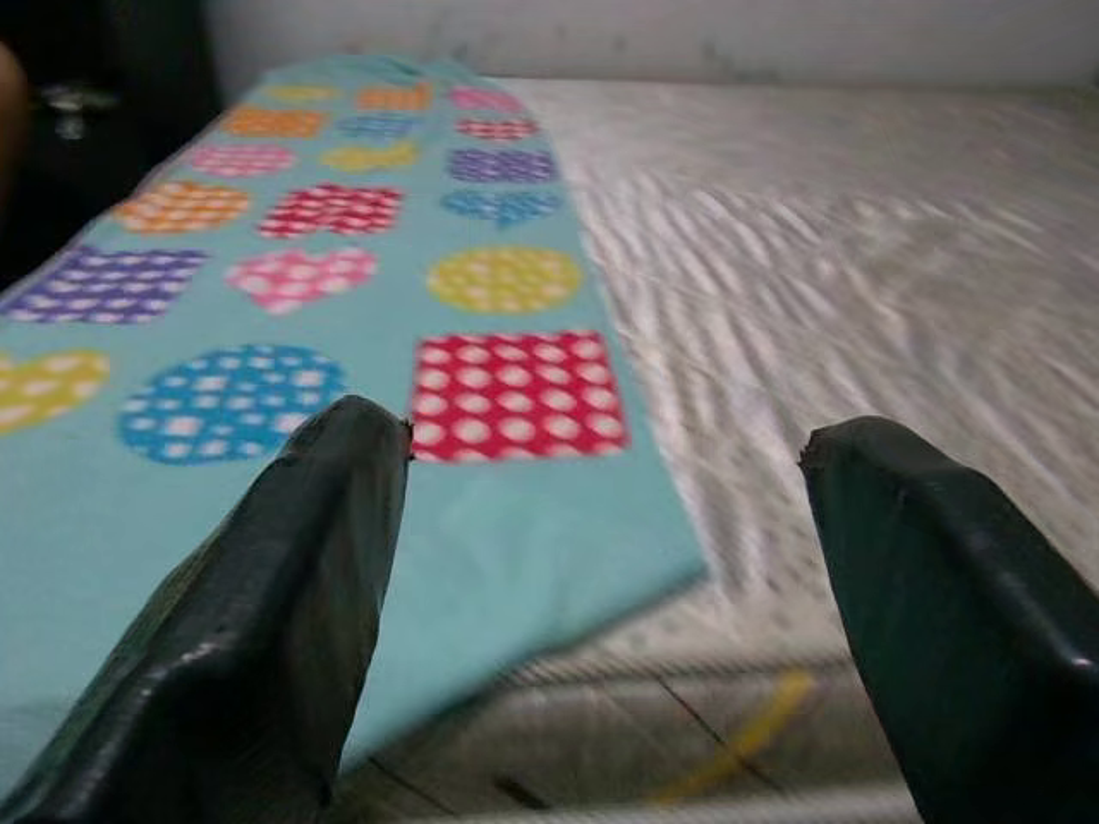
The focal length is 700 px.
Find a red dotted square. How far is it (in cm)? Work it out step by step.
Location: (493, 395)
Opposite edges: (412, 399), (616, 393)
Size in the image = √((616 − 412)² + (399 − 393)²) = 204 px
Real size ≈ 13.6 cm
Depth = focal length × real size / size in the image = 700 × 13.6 / 204 = 46.7 cm
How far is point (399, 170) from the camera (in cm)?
84.3
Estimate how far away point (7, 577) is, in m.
0.328
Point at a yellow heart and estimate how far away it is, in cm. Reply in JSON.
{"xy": [40, 390], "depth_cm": 45.2}
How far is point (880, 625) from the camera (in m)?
0.081
